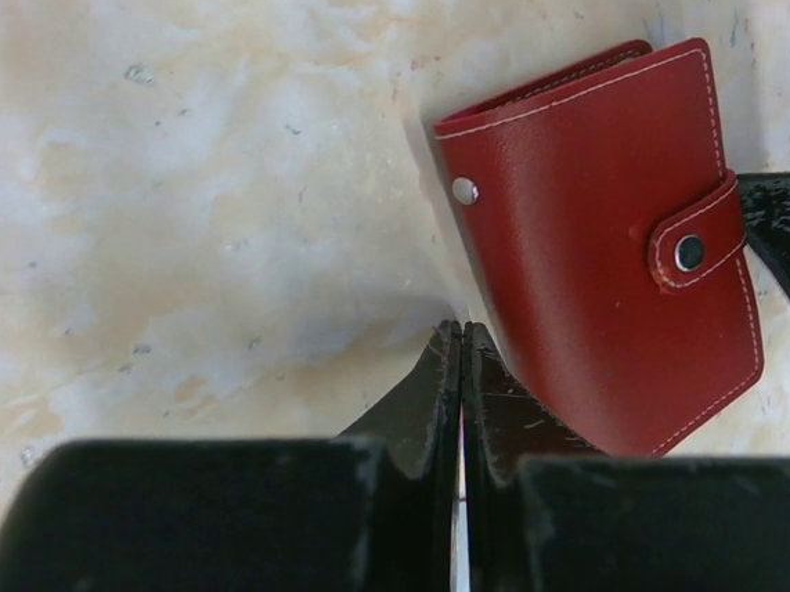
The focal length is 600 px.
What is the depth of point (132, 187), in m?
0.12
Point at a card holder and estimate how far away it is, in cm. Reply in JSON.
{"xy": [606, 246], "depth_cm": 15.0}
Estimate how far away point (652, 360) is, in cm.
16.4
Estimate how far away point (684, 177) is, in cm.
15.8
